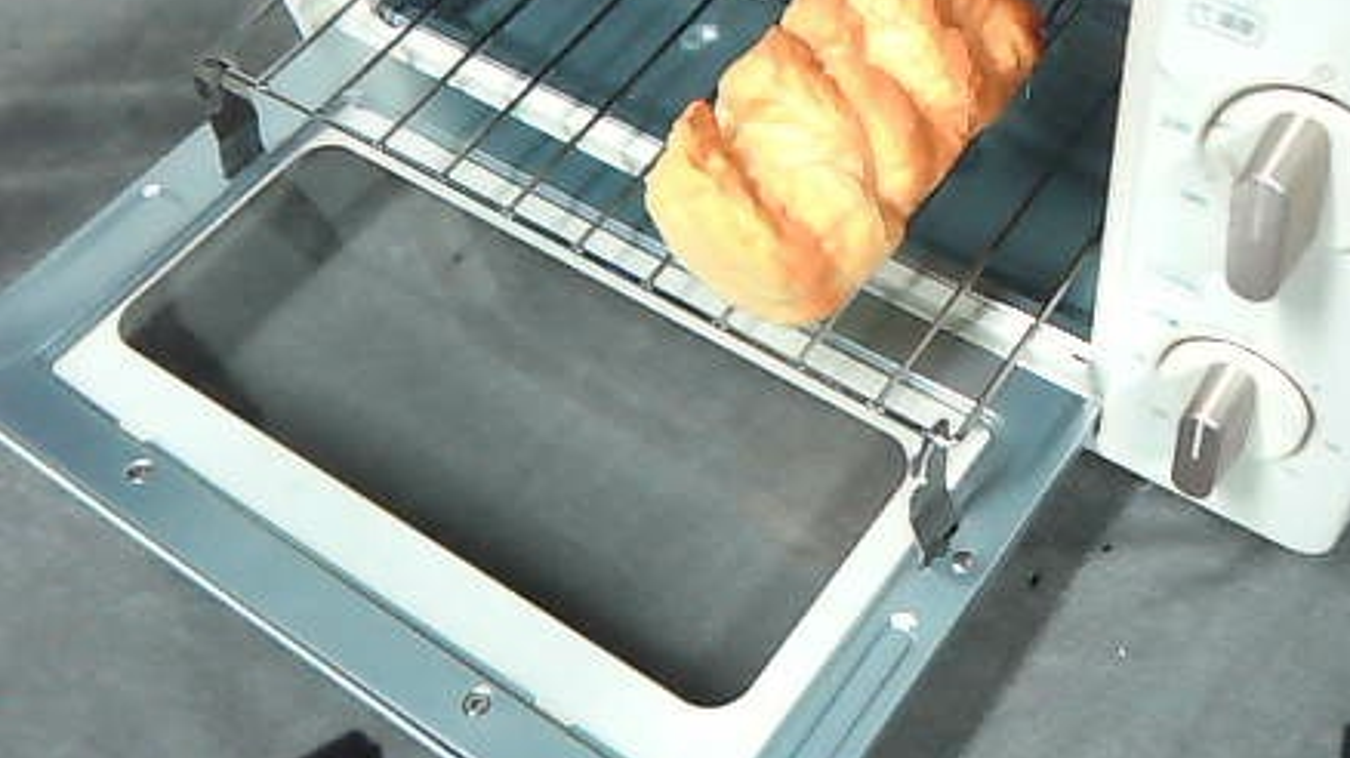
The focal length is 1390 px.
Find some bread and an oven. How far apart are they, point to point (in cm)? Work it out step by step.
Bread: at (784, 189), depth ≈ 31.1 cm
Oven: at (639, 543), depth ≈ 40.0 cm
Difference across the image ≈ 9.8 cm
Depth difference = 40.0 − 31.1 = 8.9 cm
Distance = √(difference across the image² + depth difference²) = √(9.8² + 8.9²) = 13.2 cm
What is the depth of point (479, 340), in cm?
44.4
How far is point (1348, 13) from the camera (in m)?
0.22
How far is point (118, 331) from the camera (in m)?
0.41
